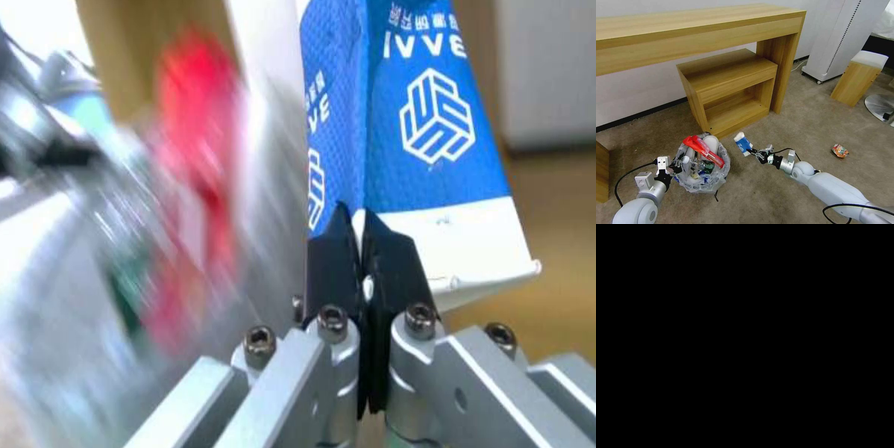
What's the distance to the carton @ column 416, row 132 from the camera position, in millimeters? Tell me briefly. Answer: Roughly 155 mm from the viewpoint.
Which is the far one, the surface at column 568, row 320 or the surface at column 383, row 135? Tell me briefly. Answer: The surface at column 568, row 320, by depth.
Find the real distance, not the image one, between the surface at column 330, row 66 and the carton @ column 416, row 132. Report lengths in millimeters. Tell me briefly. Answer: That's roughly 47 mm.
